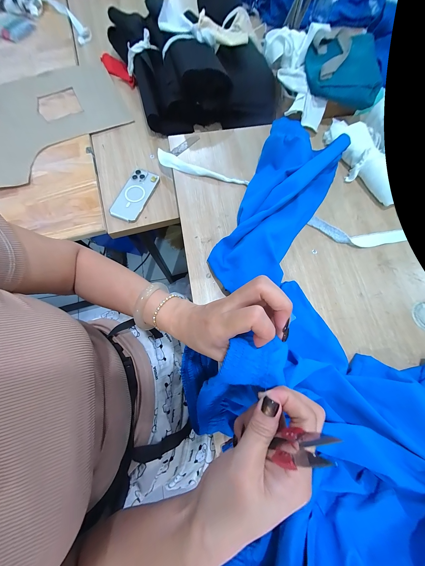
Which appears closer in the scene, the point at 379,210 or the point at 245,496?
the point at 245,496

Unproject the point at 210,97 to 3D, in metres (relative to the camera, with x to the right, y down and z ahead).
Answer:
(-0.005, -0.492, 0.535)

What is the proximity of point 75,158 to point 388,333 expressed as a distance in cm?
90.7

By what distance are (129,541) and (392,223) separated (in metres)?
0.732

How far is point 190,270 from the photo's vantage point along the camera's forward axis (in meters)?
0.448

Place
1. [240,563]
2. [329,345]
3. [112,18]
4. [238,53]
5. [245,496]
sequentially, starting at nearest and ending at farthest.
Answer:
[245,496], [240,563], [329,345], [238,53], [112,18]

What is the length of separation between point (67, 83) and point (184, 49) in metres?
0.425

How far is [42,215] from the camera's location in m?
0.516

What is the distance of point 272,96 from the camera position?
0.566 metres

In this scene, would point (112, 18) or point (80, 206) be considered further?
point (112, 18)

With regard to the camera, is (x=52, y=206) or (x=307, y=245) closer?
(x=307, y=245)

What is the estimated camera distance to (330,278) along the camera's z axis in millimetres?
446

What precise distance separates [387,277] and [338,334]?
186 mm

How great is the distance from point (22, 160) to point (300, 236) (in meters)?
0.807

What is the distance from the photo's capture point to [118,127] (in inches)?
24.50

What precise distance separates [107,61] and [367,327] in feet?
3.694

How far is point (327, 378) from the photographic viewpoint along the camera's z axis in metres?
0.347

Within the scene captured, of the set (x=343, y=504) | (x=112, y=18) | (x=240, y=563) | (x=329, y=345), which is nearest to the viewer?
(x=240, y=563)

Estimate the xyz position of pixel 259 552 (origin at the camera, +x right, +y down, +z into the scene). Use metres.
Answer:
(0.055, 0.315, 0.220)

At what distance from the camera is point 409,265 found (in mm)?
452

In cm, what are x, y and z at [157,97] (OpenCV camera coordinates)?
(-15.5, -52.2, 56.9)

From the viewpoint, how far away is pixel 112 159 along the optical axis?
0.599 metres

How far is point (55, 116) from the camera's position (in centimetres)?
62.4
